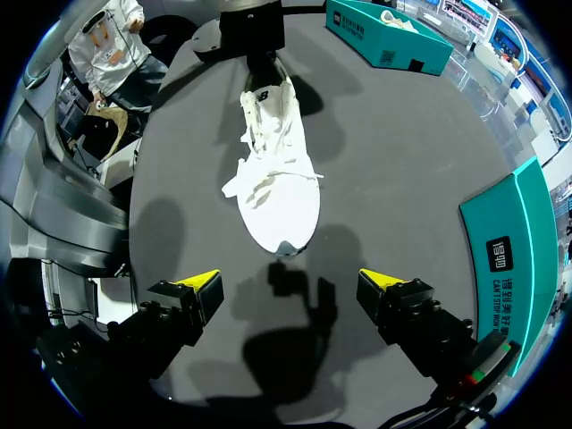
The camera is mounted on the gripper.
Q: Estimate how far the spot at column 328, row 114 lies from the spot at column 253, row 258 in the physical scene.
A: 10.9 inches
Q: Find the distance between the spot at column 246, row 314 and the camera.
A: 8.7 inches
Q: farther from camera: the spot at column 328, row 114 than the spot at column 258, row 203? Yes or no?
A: yes
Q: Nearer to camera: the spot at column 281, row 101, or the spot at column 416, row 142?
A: the spot at column 281, row 101
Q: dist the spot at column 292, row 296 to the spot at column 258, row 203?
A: 5.0 inches
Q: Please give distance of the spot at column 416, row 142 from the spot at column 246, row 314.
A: 16.0 inches
